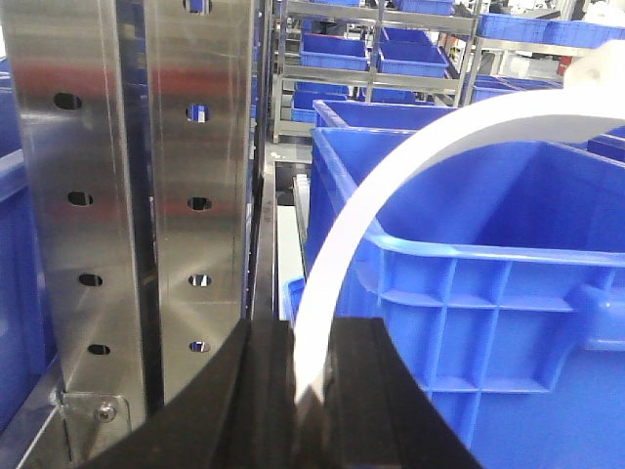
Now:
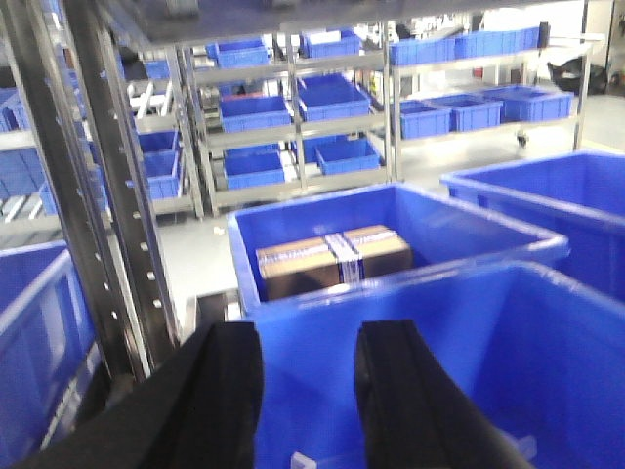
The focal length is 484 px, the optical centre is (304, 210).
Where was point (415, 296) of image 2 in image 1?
hidden
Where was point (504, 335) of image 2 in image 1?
[516, 191]
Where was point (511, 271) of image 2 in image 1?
[534, 142]
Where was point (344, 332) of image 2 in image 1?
hidden
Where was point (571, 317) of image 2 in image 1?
[568, 169]
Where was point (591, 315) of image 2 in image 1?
[582, 164]
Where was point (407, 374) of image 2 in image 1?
on the gripper
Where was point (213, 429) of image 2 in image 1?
on the gripper
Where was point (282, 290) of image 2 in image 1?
hidden
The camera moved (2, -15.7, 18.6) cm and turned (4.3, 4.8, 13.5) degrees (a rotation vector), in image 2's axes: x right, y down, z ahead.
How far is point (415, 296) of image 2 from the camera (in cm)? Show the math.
Match in image 1: hidden, so can't triangulate
Depth by eye ≈ 45.4 cm
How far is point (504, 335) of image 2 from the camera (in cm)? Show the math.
Match in image 1: (516, 191)
Lens distortion: small
Without the rotation = (516, 191) rotated by (-4.3, -4.8, -13.5) degrees = (463, 184)
Disparity in y = 184 - 335 = -151 px
Pixels from centre = 184 - 210 = -26 px
Depth = (focal length · move down - pixels from centre · move ahead) / disparity = (484 · (-15.7) - (-26) · 18.6) / (-151) = (-7598.8 - (-483.6)) / (-151) = -7115.2 / (-151) = 47.1 cm
